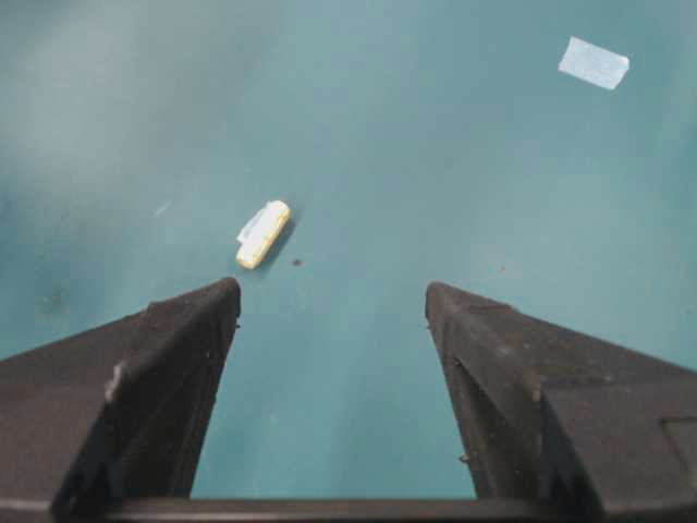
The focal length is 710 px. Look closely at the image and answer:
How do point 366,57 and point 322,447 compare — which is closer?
point 322,447

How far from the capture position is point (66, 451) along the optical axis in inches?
3.15

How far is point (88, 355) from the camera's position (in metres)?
0.103

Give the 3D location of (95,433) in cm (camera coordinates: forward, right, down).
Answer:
(8.6, -3.0, 2.0)

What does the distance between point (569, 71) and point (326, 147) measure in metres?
0.113

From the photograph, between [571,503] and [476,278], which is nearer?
[571,503]

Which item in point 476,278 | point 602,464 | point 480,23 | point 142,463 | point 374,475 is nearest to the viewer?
point 602,464

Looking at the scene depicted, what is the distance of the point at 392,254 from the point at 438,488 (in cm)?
8.2

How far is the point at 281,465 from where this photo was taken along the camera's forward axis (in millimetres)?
225

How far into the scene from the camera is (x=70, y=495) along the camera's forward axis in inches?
3.25

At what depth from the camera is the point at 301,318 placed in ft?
0.793

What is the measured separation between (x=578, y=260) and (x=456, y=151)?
0.062 meters

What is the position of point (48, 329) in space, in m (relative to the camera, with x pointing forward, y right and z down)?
(0.225, -0.094, 0.019)

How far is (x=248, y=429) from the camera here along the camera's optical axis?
0.743 feet

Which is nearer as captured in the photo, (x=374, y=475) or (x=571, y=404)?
(x=571, y=404)

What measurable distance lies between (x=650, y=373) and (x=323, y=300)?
0.527ft

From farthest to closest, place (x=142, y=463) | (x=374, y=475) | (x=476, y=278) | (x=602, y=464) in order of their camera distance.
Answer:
1. (x=476, y=278)
2. (x=374, y=475)
3. (x=142, y=463)
4. (x=602, y=464)

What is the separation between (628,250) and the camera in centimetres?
27.4

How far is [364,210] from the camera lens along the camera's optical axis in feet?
0.850

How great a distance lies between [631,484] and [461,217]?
0.635ft

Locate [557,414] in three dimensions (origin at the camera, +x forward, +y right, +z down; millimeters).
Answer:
(83, 25, 17)

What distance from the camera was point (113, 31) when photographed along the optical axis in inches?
10.41

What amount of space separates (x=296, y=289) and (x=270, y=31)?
10.6cm
